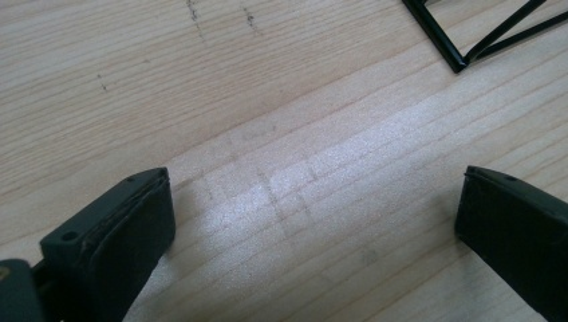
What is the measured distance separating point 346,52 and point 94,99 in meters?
0.101

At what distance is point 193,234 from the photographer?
0.321 feet

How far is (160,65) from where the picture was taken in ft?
0.382

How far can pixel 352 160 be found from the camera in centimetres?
10.4

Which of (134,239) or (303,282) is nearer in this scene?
(134,239)

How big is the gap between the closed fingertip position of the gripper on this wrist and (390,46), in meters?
0.063

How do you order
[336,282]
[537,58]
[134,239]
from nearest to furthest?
[134,239], [336,282], [537,58]

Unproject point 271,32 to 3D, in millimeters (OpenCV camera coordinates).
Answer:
(-5, -53, 120)

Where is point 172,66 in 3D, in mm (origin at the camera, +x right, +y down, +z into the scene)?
(-45, -38, 116)

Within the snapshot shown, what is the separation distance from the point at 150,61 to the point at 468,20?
0.132 meters

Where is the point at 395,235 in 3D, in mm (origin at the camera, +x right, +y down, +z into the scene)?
(37, 25, 96)

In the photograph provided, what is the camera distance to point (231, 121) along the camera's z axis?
0.358 ft

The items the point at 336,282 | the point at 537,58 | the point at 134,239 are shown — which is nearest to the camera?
the point at 134,239

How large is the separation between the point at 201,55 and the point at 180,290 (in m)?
0.088

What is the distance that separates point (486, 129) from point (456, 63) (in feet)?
0.091

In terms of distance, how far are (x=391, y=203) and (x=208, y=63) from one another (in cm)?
8.7

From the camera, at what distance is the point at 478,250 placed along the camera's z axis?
79mm

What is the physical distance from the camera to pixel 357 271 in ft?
0.306

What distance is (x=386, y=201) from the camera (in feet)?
0.327

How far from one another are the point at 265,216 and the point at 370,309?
0.044 m

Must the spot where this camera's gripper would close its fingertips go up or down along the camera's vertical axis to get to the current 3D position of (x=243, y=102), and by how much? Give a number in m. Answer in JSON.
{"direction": "up", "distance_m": 0.030}

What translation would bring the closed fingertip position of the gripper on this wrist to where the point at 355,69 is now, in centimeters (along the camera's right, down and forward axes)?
(1.9, -4.4, 0.1)

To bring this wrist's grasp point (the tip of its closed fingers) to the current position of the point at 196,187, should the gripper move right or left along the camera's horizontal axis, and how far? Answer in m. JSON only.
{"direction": "left", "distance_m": 0.041}

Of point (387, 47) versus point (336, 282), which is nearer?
point (336, 282)

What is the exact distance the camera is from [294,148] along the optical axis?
0.347 ft

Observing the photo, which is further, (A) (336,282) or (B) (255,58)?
(B) (255,58)

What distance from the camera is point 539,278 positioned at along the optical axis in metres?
0.063
